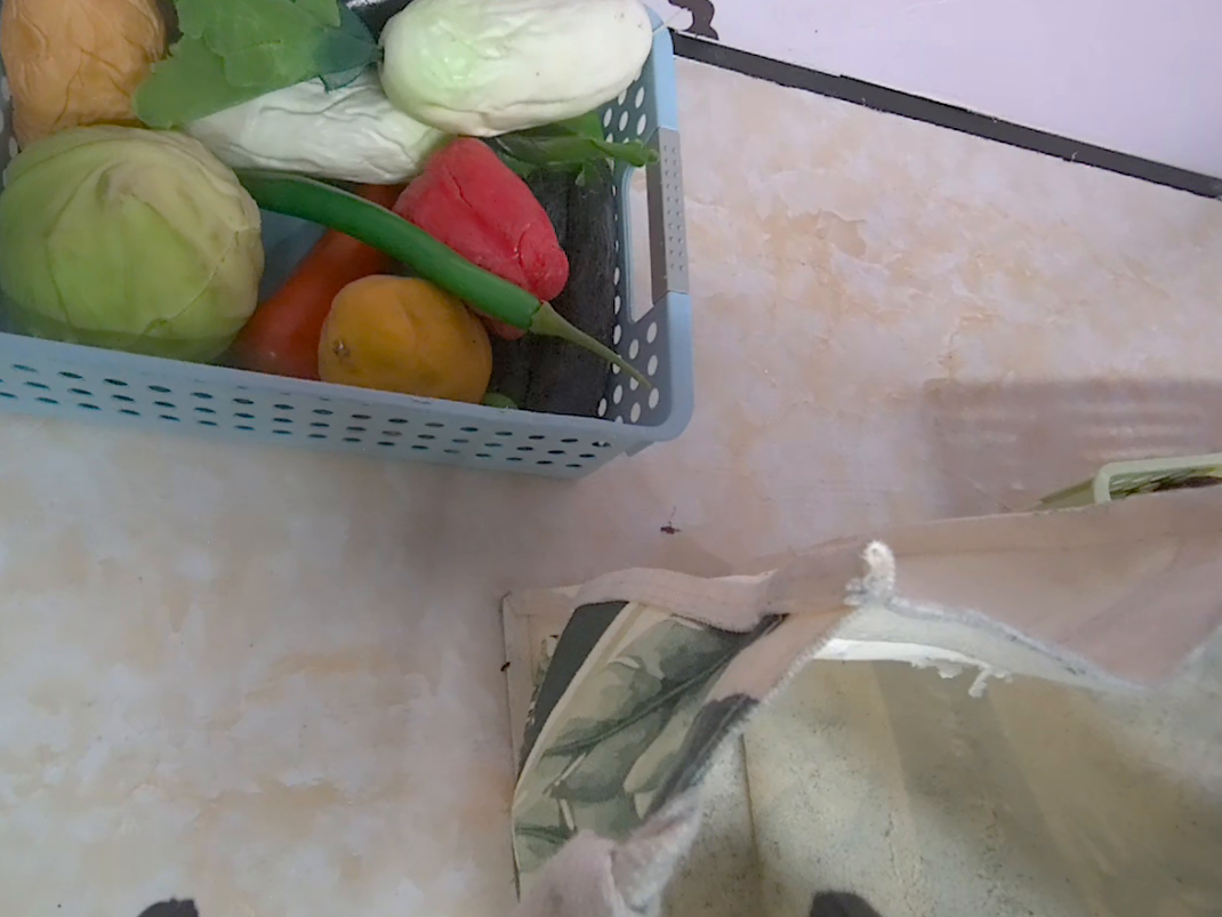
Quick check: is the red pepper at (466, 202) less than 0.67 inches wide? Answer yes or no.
No
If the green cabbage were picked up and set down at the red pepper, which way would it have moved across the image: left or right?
right
